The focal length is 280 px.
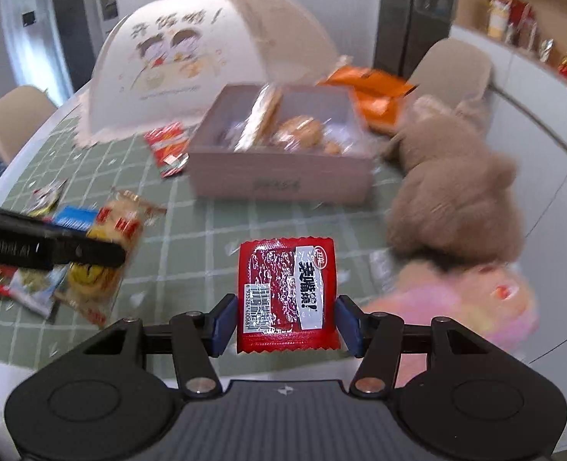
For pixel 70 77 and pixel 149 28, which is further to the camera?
pixel 70 77

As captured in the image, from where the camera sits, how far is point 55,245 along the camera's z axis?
0.108 metres

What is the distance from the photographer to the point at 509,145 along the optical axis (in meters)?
0.813

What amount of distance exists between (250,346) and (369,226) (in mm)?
218

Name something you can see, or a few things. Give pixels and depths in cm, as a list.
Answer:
- red snack sachet [287, 295]: 12.5 cm
- open pink box [279, 177]: 29.5 cm

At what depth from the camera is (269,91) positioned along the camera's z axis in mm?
386

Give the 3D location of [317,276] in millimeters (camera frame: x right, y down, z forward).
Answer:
(15, 21, 128)

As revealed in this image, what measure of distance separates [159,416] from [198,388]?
0.012 meters

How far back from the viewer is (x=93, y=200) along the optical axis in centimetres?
33.1

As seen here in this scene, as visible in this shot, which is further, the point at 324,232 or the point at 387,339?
the point at 324,232

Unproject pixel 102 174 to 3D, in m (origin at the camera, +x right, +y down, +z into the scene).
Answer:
(-0.276, -0.085, 0.369)

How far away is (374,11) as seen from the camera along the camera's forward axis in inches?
61.12

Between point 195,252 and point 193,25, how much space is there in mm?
427

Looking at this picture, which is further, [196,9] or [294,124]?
[196,9]

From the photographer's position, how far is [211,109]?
0.349 m

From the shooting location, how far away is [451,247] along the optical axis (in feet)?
0.643

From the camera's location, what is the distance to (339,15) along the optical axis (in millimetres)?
1584

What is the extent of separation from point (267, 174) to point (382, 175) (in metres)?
0.158
